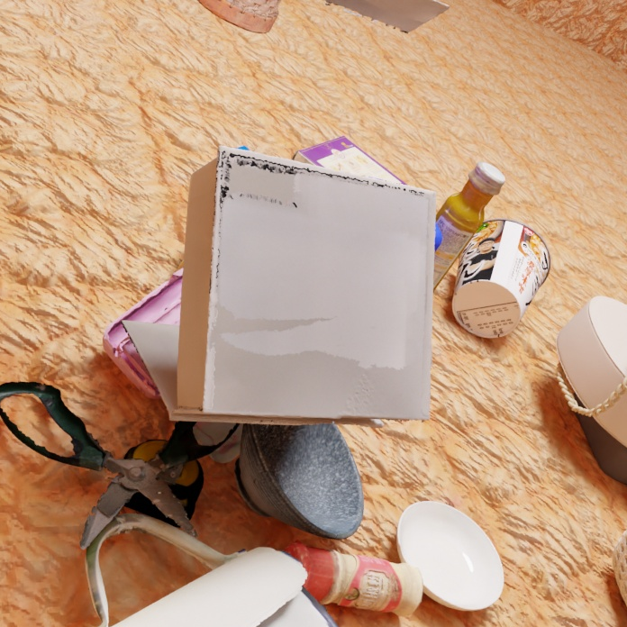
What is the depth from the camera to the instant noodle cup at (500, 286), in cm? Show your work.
Edge pixels: (528, 226), (465, 330)
Physical size parallel to the image plane ≈ 15.5 cm
Apparent size = sqrt((528 - 465)^2 + (330 - 226)^2) = 122 px
Focal length ≈ 830 px
Depth = focal length * physical size / apparent size = 830 * 15.5 / 122 = 105.5 cm
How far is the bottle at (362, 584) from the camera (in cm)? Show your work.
Edge pixels: (286, 551), (421, 576)
Physical size parallel to the image plane ≈ 10.3 cm
Apparent size = sqrt((421 - 286)^2 + (576 - 551)^2) = 137 px
Depth = focal length * physical size / apparent size = 830 * 10.3 / 137 = 62.4 cm
